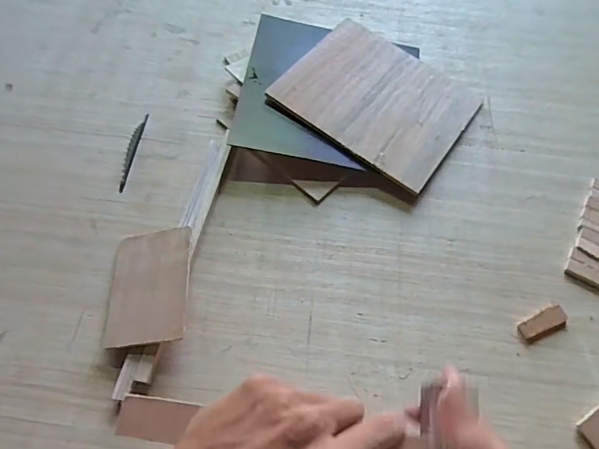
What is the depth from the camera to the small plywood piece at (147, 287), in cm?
59.3
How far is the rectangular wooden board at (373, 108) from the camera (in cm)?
74.9
